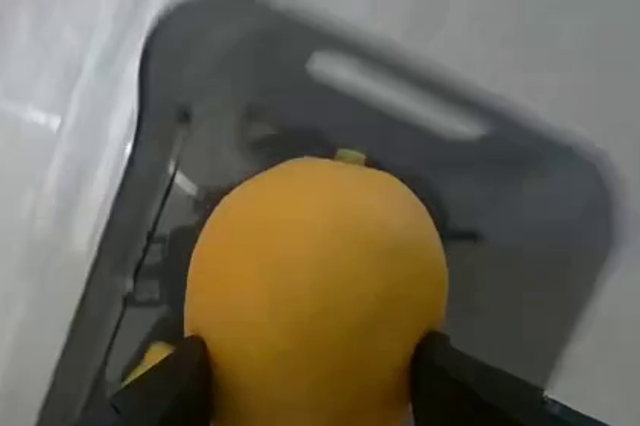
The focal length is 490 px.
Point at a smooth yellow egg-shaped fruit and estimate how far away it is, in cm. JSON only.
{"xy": [318, 295], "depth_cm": 9.0}
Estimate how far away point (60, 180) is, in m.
0.198
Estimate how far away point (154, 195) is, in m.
0.203
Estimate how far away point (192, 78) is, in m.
0.197
